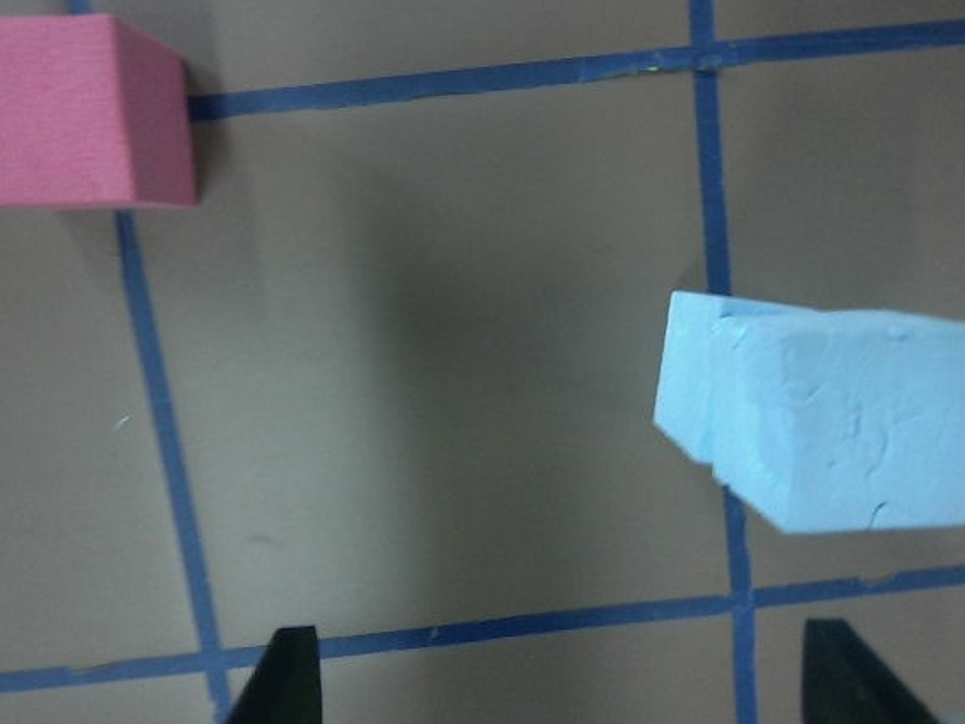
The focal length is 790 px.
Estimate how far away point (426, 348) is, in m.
0.373
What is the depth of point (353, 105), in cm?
35.2
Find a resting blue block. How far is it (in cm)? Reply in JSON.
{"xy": [834, 416], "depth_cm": 24.9}
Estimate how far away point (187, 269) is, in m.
0.364
